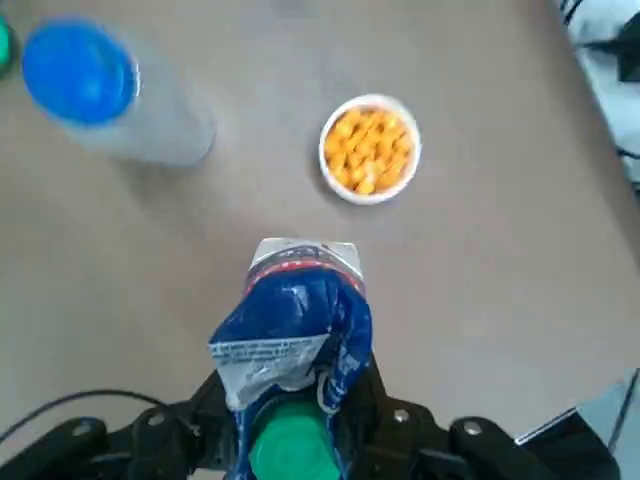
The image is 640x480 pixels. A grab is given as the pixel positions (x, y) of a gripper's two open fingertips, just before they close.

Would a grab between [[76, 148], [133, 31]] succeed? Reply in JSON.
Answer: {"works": true}

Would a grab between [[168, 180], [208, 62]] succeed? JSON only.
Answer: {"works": false, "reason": "misses"}

